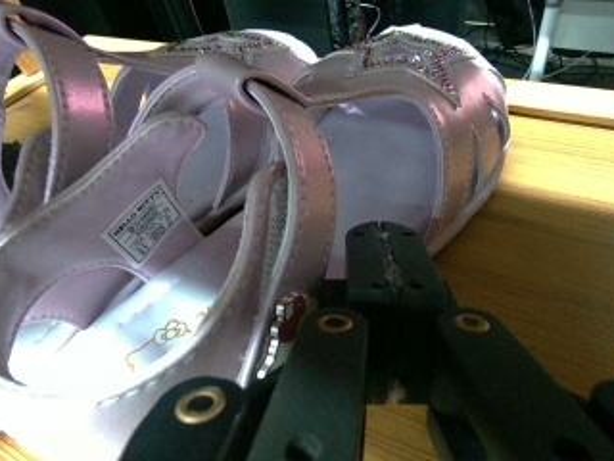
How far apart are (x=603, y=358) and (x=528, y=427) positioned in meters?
0.071

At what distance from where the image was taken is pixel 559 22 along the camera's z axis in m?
1.230

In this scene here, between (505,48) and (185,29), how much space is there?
1268 millimetres

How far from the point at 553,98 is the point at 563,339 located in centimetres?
10.7

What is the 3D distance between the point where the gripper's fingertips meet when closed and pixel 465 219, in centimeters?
4.5

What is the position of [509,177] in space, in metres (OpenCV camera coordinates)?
(0.073, -0.019, 0.144)

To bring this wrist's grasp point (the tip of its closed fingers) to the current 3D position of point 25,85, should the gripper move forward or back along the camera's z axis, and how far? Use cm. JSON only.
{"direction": "forward", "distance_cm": 14.8}

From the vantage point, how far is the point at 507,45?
1661mm

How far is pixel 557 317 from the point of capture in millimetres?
108

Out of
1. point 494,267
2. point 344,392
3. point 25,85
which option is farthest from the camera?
point 25,85

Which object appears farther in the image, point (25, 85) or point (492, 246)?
point (25, 85)

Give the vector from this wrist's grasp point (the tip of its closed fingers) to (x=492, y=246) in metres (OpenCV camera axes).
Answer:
(0.041, -0.001, 0.017)

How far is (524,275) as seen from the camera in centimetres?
11.9

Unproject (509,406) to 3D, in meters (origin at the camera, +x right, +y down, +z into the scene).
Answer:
(0.025, 0.022, 0.050)

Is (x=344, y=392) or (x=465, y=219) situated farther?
(x=465, y=219)

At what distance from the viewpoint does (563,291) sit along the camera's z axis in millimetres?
113

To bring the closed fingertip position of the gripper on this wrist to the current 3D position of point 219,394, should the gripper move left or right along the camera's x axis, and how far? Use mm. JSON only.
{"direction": "left", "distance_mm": 30}

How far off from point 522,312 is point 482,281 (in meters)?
0.014

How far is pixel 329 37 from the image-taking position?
1.436 m

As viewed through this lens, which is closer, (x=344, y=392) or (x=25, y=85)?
(x=344, y=392)

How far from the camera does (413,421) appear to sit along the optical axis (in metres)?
0.099

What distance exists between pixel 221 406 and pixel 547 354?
3.46 inches

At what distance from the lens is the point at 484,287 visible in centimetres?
12.0

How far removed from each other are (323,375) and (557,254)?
0.097 meters

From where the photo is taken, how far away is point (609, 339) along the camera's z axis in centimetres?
10.1

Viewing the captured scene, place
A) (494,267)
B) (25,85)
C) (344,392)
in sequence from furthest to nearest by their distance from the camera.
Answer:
(25,85) > (494,267) > (344,392)

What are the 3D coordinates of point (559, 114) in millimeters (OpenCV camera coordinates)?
(101, -46, 158)
